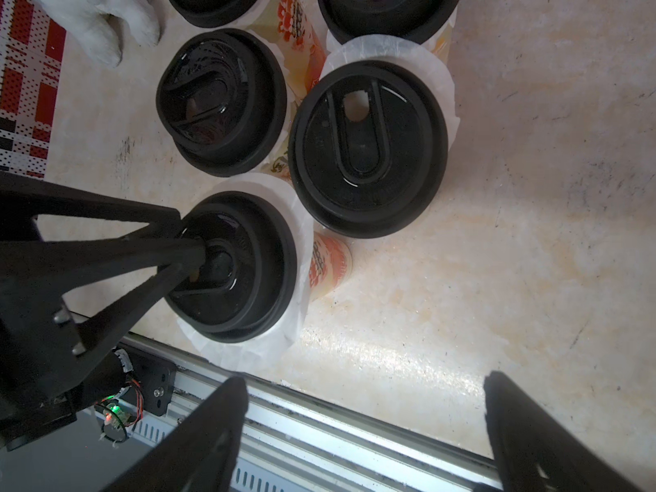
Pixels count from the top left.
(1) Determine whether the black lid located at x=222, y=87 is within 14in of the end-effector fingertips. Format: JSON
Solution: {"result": true}
